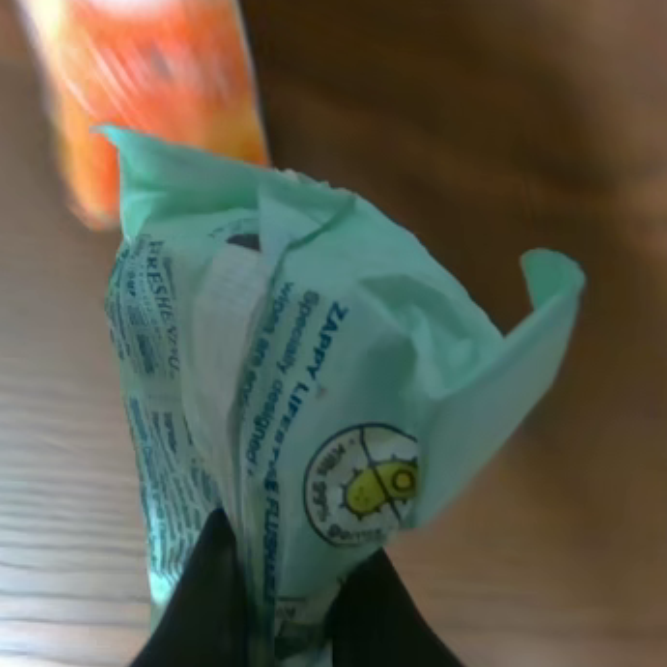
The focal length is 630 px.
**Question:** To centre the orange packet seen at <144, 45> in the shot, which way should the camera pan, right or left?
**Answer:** Left

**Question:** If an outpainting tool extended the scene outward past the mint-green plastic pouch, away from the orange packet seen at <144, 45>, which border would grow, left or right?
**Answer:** Right

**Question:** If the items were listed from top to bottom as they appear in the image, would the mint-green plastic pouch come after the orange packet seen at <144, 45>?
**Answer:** Yes

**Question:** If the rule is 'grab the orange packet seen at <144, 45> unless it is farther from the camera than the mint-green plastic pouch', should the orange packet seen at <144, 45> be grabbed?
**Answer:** No

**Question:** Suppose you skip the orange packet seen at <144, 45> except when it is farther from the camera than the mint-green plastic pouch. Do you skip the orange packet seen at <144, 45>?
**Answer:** No

